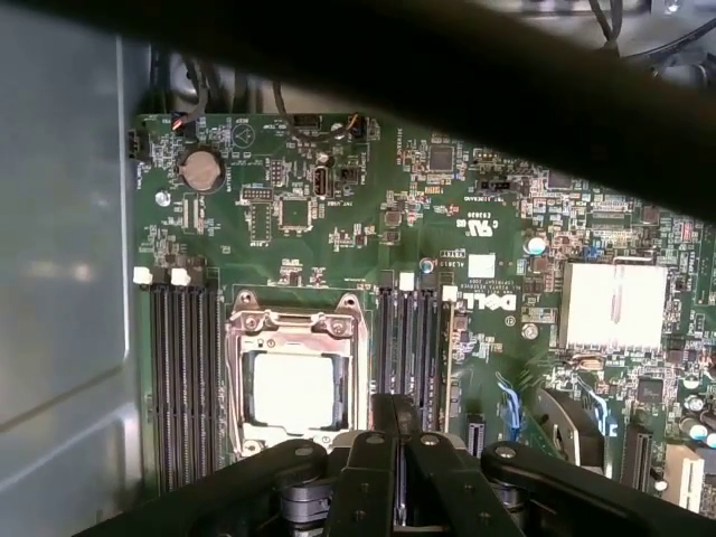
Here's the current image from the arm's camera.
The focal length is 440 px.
In this image, the depth of the cpu at (x=293, y=392) is roughly 0.231 m.
The camera sees the spot at pixel (x=535, y=283) at a depth of 0.221 m.
In camera coordinates, the metal-framed socket at (x=241, y=336) has a depth of 0.233 m.
Taking depth into account, the spot at pixel (x=535, y=283) and the spot at pixel (x=69, y=99) are 0.231 m apart.
From where the picture was taken, the spot at pixel (x=582, y=190) is about 0.215 m away.
The Euclidean distance from the spot at pixel (x=653, y=242) to the spot at pixel (x=486, y=289) measures 0.084 m.
Seen from the camera, the spot at pixel (x=573, y=312) lies at a depth of 0.210 m.
The depth of the spot at pixel (x=69, y=99) is 0.191 m.
